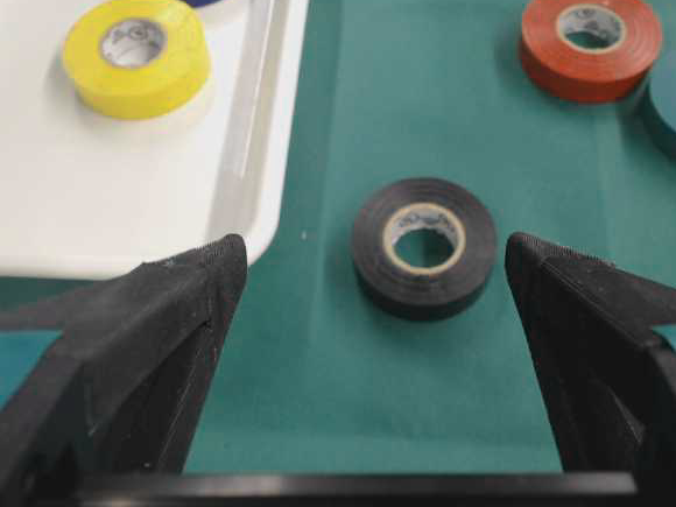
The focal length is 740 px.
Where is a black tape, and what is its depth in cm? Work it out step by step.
Position in the image: (415, 294)
Opposite edges: (352, 249), (495, 249)
Size in the image = 495 - 352 = 143 px
True size: about 6.4 cm
Depth = focal length * true size / size in the image = 740 * 6.4 / 143 = 33.1 cm
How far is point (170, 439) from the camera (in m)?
0.126
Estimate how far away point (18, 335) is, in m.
0.097
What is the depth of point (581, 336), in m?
0.120
